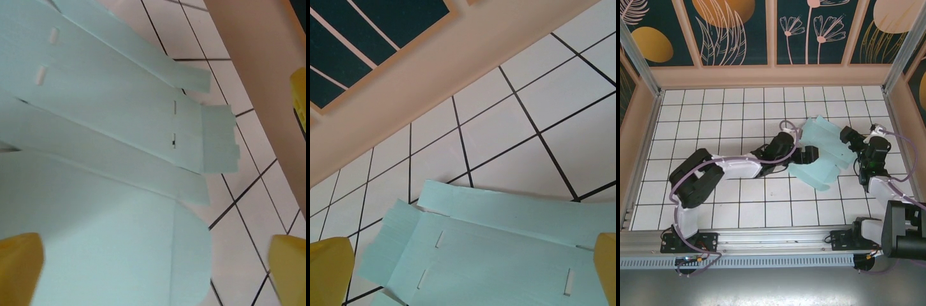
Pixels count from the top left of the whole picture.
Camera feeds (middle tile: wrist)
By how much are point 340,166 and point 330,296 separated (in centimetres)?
53.5

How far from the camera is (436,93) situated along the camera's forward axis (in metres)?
0.50

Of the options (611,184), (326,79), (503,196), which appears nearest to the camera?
(611,184)

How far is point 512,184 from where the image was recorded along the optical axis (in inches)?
10.99

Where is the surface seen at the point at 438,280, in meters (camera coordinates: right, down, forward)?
(-0.025, 0.132, 0.258)

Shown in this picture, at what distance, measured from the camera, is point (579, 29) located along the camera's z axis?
0.38 metres

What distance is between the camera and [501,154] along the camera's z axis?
0.32 meters

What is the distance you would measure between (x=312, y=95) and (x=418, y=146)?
232 millimetres

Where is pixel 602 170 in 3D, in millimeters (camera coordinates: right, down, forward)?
(131, 17, 232)

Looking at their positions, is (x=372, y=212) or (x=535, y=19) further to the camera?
(x=535, y=19)

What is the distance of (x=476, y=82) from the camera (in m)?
0.46

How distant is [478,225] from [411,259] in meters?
0.09

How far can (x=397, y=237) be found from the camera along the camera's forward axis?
1.007ft

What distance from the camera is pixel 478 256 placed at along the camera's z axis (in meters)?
0.25

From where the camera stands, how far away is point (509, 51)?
1.497ft

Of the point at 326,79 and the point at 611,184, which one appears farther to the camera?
the point at 326,79

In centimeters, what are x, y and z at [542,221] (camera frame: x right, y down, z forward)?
(7.5, 6.5, 23.5)

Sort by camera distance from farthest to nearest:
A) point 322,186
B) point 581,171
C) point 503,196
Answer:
point 322,186 > point 503,196 > point 581,171

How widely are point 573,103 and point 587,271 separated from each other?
192 mm

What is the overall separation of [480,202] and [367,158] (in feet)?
1.04

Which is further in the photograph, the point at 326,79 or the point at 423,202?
the point at 326,79

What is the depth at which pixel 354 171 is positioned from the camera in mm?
510

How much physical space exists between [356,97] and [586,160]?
1.388 feet
